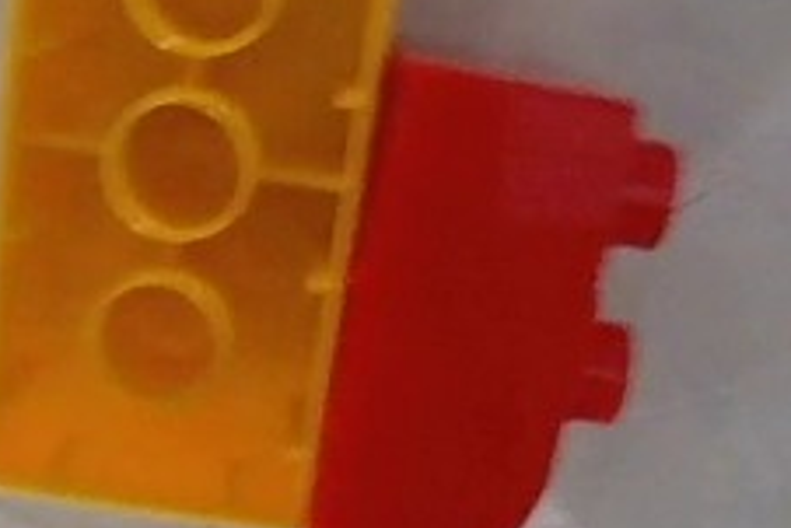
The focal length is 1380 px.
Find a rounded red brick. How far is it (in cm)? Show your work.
Location: (453, 340)
Endpoints: (343, 328), (628, 382)
Span in pixels = sqrt((628 - 343)^2 + (382 - 328)^2) = 290 px
Real span ≈ 2.5 cm
Depth = focal length * real span / span in pixels = 1380 * 2.5 / 290 = 11.9 cm
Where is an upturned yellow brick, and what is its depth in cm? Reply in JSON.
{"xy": [180, 180], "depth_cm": 11.9}
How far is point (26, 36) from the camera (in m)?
0.11
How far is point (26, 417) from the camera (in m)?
0.12
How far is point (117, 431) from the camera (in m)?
0.12
